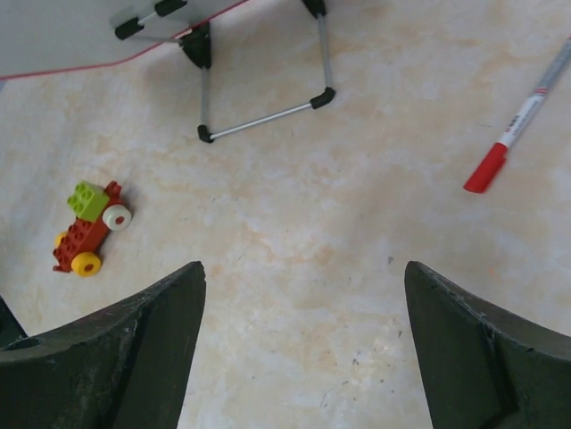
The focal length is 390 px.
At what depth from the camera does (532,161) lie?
0.879 feet

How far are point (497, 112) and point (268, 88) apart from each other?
0.224 m

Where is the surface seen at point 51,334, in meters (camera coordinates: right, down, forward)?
(-0.050, 0.026, 0.086)

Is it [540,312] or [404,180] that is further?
[404,180]

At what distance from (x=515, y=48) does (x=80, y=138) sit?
0.525m

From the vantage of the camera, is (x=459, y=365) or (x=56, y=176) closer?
(x=459, y=365)

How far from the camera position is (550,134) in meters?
0.266

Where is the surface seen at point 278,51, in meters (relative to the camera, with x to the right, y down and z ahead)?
(-0.006, -0.174, 0.414)

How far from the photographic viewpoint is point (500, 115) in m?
0.287

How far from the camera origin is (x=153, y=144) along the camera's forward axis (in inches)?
18.57

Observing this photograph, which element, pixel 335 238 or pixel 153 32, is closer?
pixel 335 238

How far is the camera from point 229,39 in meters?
0.456

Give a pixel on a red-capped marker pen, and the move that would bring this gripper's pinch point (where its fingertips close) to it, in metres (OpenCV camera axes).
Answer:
[522,112], offset (0.168, -0.097, 0.123)

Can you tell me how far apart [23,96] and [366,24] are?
0.572 meters

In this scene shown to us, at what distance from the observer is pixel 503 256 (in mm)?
261

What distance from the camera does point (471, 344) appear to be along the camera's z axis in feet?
0.276

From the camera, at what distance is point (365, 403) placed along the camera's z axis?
28.2cm

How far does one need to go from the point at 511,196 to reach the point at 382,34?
19.5 centimetres
